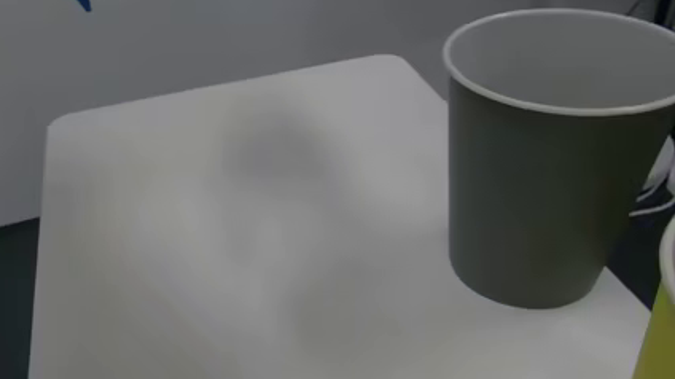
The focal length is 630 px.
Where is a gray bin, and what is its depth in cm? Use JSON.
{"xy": [548, 142], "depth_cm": 47.9}
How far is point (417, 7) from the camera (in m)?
1.905
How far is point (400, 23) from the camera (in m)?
1.923
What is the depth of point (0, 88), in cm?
169.0
